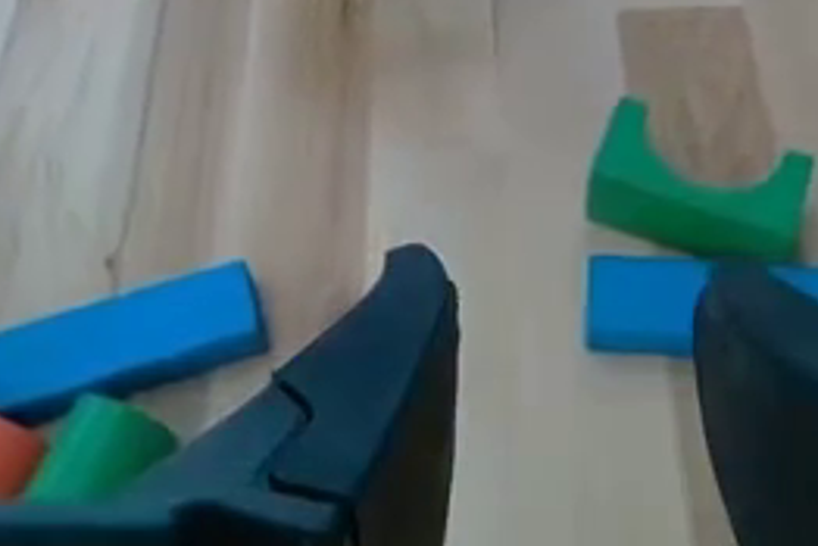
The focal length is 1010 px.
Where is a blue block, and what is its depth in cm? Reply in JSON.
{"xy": [167, 332], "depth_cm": 28.4}
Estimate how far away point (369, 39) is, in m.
0.359
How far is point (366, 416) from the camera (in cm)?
6.9
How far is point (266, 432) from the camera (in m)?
0.066
